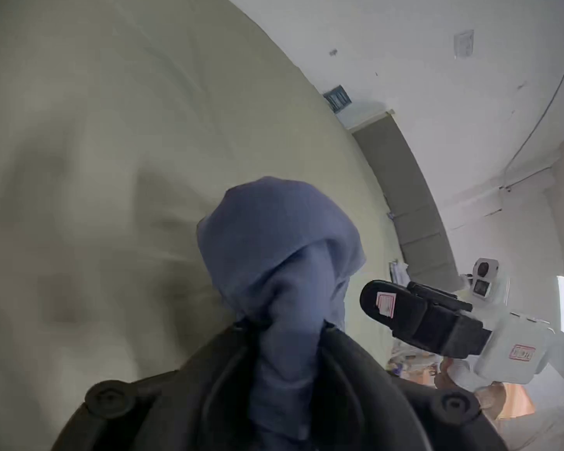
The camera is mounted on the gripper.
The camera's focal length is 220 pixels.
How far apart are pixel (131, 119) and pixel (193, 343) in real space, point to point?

16.4 centimeters

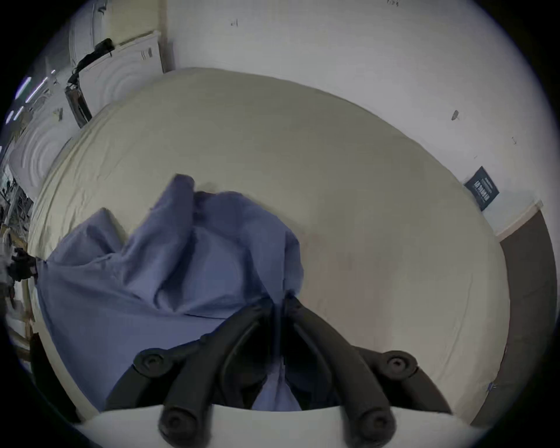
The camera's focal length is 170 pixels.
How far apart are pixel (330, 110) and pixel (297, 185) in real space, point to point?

31.0 centimeters

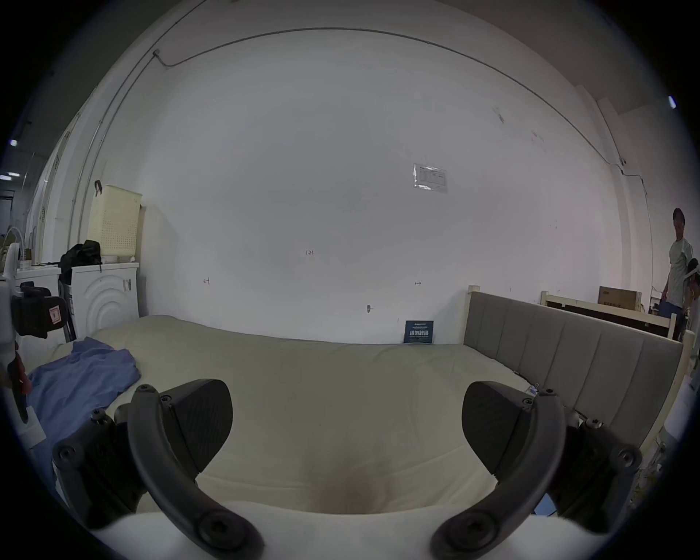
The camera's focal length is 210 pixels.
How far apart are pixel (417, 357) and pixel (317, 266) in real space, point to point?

67.9 centimeters

